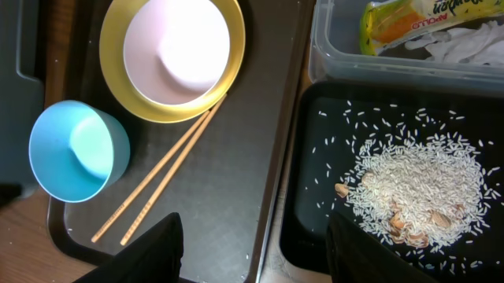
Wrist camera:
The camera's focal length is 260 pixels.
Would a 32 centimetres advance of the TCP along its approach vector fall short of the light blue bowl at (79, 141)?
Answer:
No
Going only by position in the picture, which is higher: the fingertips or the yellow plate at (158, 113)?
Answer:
The yellow plate at (158, 113)
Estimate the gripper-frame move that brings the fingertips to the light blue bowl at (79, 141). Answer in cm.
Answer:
Left 23.3 centimetres, then down 7.5 centimetres, then forward 24.0 centimetres
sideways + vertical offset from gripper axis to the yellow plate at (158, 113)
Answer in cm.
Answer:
Left 11.2 centimetres, then down 2.8 centimetres
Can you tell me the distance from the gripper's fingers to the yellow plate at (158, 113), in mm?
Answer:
Roughly 251 millimetres
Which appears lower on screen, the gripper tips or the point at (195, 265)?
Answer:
The point at (195, 265)
